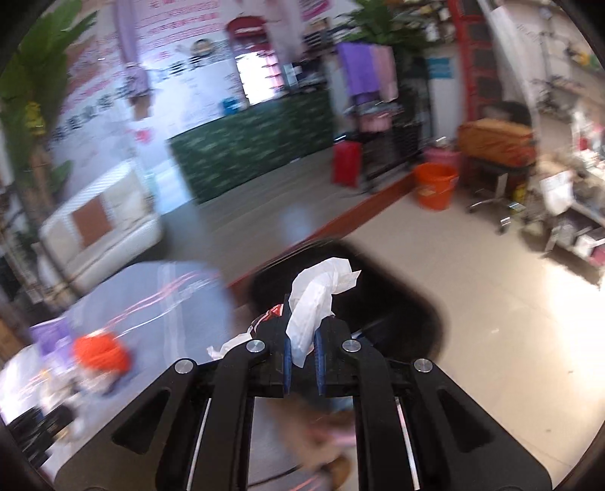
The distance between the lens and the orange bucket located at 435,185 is 1.26 meters.
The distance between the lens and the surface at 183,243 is 1.55 meters.
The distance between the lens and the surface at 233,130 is 1.98 meters.
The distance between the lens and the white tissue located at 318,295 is 0.11 meters.
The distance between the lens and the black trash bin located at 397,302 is 0.30 meters.
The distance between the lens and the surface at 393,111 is 1.36 meters.
